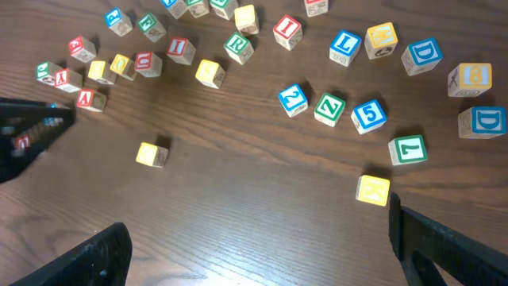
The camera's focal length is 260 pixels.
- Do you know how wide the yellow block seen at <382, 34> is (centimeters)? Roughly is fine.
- 3 centimeters.
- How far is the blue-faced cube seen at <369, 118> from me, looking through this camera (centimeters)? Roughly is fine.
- 31 centimeters.
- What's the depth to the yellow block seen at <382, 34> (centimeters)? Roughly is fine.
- 33 centimeters.
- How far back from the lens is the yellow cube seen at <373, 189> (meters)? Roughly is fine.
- 0.30 meters.
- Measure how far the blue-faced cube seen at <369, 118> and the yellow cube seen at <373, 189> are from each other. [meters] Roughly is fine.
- 0.08 meters.
